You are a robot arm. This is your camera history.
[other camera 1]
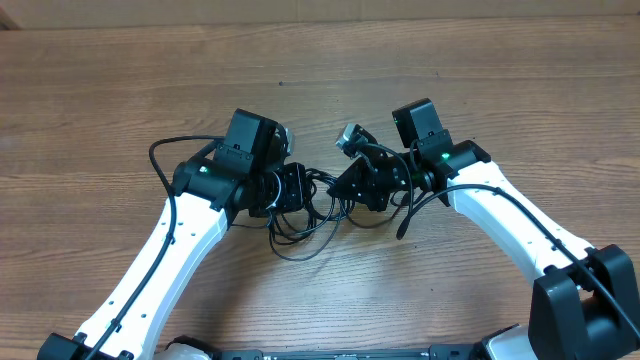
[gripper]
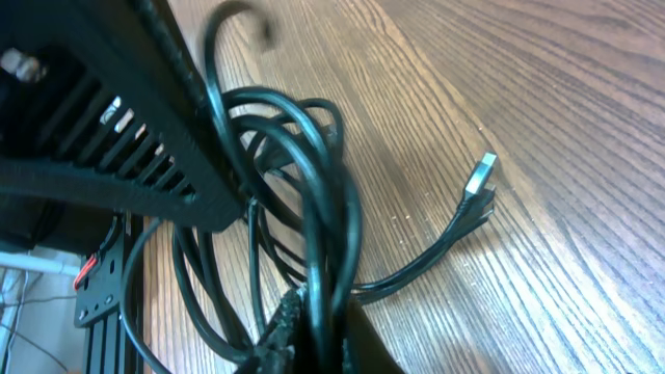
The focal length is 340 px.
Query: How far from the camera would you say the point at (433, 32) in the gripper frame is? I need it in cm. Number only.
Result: 32
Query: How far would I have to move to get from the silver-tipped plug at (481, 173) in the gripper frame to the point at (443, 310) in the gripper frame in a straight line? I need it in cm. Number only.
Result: 9
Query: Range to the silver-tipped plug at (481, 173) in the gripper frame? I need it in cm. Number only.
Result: 22
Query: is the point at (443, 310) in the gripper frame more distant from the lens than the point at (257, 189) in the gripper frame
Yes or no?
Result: yes
